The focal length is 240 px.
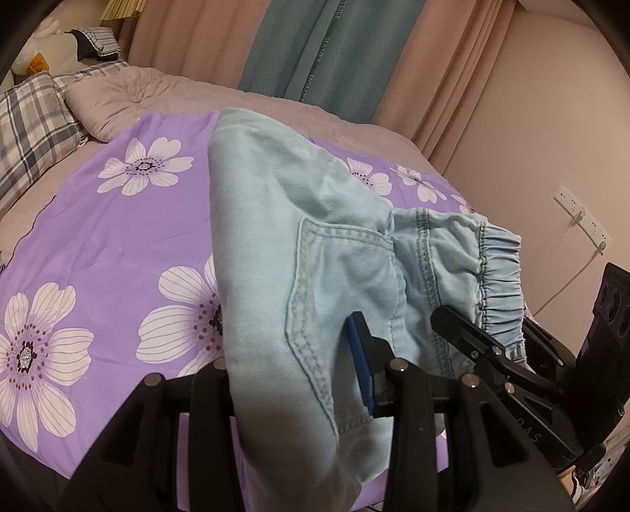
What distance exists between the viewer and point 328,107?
1.214m

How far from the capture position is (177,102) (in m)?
0.671

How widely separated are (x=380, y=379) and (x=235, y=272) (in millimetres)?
60

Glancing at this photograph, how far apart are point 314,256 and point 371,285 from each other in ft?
0.136

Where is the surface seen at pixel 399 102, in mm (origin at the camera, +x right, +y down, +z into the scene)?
(507, -958, 1199)

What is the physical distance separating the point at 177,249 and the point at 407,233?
0.334 metres

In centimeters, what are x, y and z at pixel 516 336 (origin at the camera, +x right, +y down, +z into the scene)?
(13.3, 5.2, 11.3)

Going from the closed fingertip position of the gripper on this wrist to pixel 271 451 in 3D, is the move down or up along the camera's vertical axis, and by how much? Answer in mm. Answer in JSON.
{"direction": "down", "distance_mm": 24}

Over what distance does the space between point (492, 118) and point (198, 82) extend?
1.828 metres

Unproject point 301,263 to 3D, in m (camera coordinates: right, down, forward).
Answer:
(-0.006, 0.002, 0.089)

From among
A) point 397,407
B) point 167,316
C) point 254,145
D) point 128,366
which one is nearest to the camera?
point 397,407

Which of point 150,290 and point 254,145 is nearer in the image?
point 254,145

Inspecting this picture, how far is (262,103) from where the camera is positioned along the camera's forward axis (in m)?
0.939

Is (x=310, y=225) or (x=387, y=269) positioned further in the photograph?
(x=387, y=269)

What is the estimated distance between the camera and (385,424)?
0.101 meters

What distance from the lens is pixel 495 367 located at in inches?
3.45

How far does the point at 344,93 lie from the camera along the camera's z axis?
1.160 metres

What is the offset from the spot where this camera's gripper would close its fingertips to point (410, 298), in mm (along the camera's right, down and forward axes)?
(57, -10, 7)

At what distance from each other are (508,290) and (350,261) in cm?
10.7

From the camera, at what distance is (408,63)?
101.4cm

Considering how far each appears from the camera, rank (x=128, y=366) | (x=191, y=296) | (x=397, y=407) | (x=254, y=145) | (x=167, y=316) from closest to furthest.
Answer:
(x=397, y=407) → (x=254, y=145) → (x=128, y=366) → (x=167, y=316) → (x=191, y=296)

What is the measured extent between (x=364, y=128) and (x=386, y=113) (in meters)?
0.279

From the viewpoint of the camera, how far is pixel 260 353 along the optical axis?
6.5 cm

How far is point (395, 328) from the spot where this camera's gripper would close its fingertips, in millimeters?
47

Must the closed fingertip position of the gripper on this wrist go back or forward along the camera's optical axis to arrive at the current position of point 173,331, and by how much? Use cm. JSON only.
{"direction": "forward", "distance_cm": 11.2}

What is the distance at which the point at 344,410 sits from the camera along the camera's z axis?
0.327 ft
